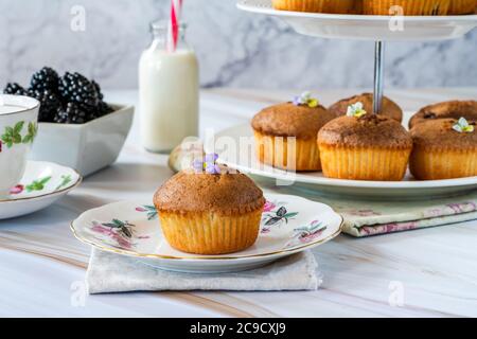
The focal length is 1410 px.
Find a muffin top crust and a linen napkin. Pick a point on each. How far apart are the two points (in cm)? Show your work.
Muffin top crust: pixel (209, 193), depth ≈ 91.5 cm
Linen napkin: pixel (158, 279), depth ≈ 88.8 cm
Offset in the image plane ≈ 6.2 cm
Depth offset = 91.5 − 88.8 = 2.7 cm
Straight-line distance = √(offset in the image plane² + depth offset²) = √(6.2² + 2.7²) = 6.8 cm
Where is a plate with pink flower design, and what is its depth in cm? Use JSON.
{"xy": [156, 251], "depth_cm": 92.6}
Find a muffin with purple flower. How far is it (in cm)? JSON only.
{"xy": [210, 209], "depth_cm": 91.1}
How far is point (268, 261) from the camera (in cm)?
91.3
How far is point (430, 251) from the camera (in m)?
0.970
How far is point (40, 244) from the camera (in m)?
0.985
